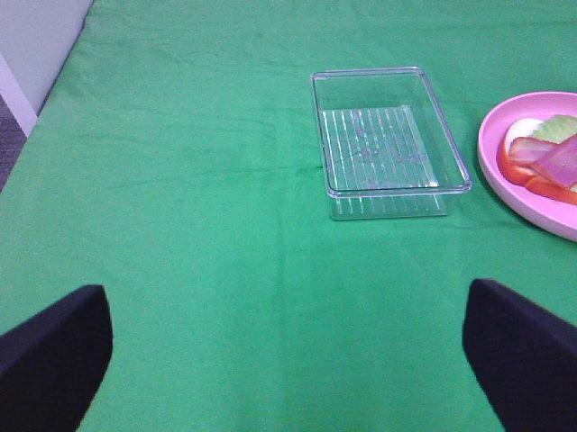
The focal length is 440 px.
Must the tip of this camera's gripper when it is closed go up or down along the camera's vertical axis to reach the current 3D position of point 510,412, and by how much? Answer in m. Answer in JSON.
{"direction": "down", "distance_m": 0.017}

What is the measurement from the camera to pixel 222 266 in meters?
0.410

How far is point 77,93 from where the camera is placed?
57.6cm

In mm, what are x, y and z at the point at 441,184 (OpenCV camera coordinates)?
(163, -13, 470)

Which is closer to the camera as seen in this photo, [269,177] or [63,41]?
[269,177]

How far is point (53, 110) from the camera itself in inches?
21.78

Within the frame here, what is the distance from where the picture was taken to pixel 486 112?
0.546 m

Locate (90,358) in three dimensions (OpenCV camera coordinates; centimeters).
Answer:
(-4.7, 3.9, 10.9)

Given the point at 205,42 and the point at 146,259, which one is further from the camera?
the point at 205,42

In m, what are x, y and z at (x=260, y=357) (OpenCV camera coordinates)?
(-0.021, 0.129, 0.357)

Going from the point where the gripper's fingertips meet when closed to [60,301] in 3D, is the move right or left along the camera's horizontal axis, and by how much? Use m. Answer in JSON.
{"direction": "left", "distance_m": 0.052}

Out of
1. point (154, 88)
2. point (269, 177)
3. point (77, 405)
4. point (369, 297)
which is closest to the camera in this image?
point (77, 405)

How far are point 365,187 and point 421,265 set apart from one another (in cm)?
10.3

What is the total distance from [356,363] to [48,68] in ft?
1.739

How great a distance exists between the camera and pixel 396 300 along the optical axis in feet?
1.271

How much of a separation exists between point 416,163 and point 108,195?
1.088 feet

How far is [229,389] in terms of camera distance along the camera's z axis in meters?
0.342

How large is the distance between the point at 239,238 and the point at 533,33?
1.797ft

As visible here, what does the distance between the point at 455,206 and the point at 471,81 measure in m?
0.220

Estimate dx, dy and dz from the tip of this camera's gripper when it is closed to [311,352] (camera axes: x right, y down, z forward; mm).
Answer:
(20, 94, 238)

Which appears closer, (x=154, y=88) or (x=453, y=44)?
(x=154, y=88)

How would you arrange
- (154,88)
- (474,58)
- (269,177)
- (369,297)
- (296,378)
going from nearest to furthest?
(296,378), (369,297), (269,177), (154,88), (474,58)

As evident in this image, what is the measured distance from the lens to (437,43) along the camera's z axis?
647 mm

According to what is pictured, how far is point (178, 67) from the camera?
0.612 m

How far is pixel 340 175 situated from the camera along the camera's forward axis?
481 mm

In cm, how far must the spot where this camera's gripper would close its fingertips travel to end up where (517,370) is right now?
5.6

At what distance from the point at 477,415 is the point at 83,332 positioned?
0.319 metres
